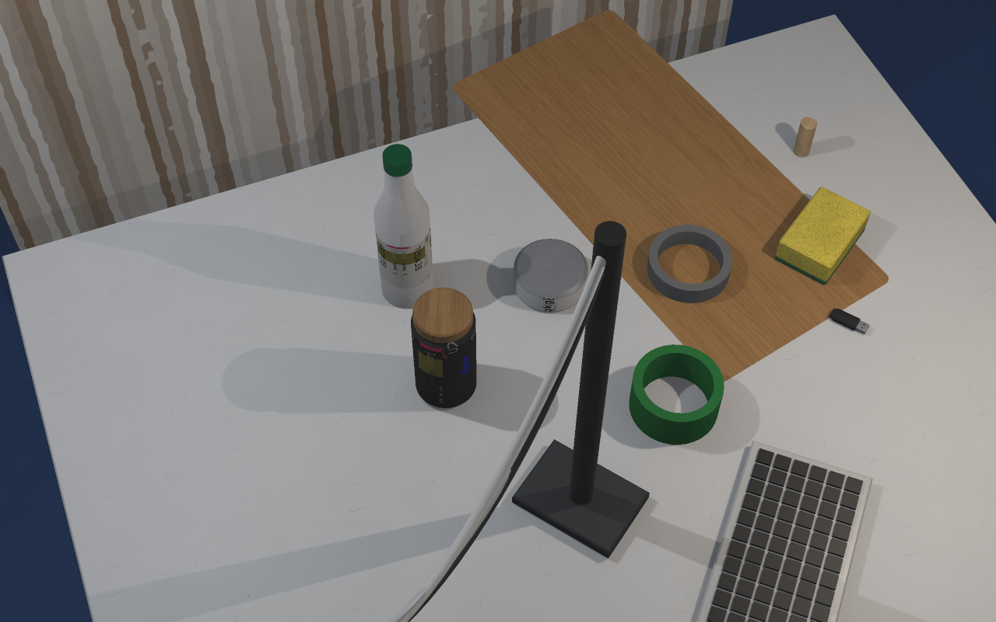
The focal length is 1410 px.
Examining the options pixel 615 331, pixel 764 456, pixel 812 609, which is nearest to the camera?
pixel 812 609

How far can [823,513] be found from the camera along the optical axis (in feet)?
4.756

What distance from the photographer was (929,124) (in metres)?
2.947

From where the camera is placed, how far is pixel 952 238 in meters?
1.679

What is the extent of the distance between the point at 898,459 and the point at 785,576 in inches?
7.90

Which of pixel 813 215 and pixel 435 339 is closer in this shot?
pixel 435 339

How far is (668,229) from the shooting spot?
165.3 centimetres

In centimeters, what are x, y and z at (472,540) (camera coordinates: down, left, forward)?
(18.9, 2.1, 116.0)

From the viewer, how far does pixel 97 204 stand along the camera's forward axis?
202.3 centimetres

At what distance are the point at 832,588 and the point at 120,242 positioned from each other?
896 mm

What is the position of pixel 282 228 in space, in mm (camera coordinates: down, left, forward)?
(-99, 258, 1683)

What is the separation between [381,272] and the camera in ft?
5.200

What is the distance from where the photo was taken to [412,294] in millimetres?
1594

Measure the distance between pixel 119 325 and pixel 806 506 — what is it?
0.784 metres

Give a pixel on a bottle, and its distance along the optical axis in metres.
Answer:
(402, 232), 1.502 metres

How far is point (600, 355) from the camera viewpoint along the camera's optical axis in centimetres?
122.7

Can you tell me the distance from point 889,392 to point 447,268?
51.8 centimetres

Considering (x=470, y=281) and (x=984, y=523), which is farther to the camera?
(x=470, y=281)
